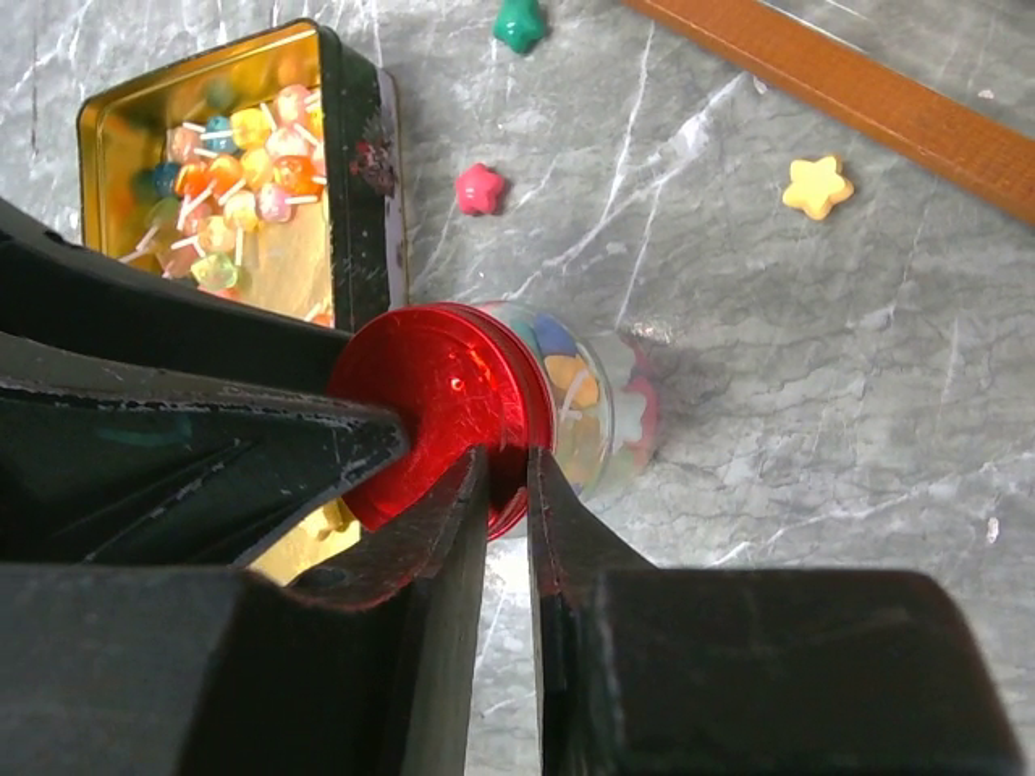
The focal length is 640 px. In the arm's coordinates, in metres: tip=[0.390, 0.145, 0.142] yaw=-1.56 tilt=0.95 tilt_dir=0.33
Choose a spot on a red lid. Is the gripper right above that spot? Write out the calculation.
Red lid: at (443, 364)
Where the gripper would land: (507, 463)
Gap right in the picture ≈ -0.018 m
Gap up in the picture ≈ 0.023 m
Picture right, in the arm's axes = (cos(yaw), sin(yaw)) = (cos(-1.56), sin(-1.56)) = (0.011, -1.000)
Picture up, in the arm's axes = (-sin(yaw), cos(yaw)) = (1.000, 0.011)
Move = gap right · picture right + gap up · picture up = -0.018 · (0.011, -1.000) + 0.023 · (1.000, 0.011) = (0.023, 0.018) m
New position = tip + move = (0.390, 0.145) + (0.023, 0.018) = (0.413, 0.163) m
Length of the move = √(0.023² + 0.018²) = 0.029 m
Lined up (within 0.02 m)? 0.029 ≥ 0.02, so no
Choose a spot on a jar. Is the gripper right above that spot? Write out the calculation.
Jar: at (494, 375)
Where the gripper would land: (507, 463)
Gap right in the picture ≈ -0.004 m
Gap up in the picture ≈ 0.020 m
Picture right, in the arm's axes = (cos(yaw), sin(yaw)) = (cos(-1.56), sin(-1.56)) = (0.011, -1.000)
Picture up, in the arm's axes = (-sin(yaw), cos(yaw)) = (1.000, 0.011)
Move = gap right · picture right + gap up · picture up = -0.004 · (0.011, -1.000) + 0.020 · (1.000, 0.011) = (0.020, 0.004) m
New position = tip + move = (0.390, 0.145) + (0.020, 0.004) = (0.410, 0.149) m
Length of the move = √(0.020² + 0.004²) = 0.02040 m
Lined up (within 0.02 m)? 0.02040 ≥ 0.02, so no
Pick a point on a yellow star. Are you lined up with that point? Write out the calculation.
Yellow star: at (817, 186)
Where the gripper would land: (507, 463)
Gap right in the picture ≈ 0.067 m
Gap up in the picture ≈ 0.091 m
Picture right, in the arm's axes = (cos(yaw), sin(yaw)) = (cos(-1.56), sin(-1.56)) = (0.011, -1.000)
Picture up, in the arm's axes = (-sin(yaw), cos(yaw)) = (1.000, 0.011)
Move = gap right · picture right + gap up · picture up = 0.067 · (0.011, -1.000) + 0.091 · (1.000, 0.011) = (0.092, -0.066) m
New position = tip + move = (0.390, 0.145) + (0.092, -0.066) = (0.482, 0.079) m
Length of the move = √(0.092² + (-0.066)²) = 0.113 m
Lined up (within 0.02 m)? 0.113 ≥ 0.02, so no
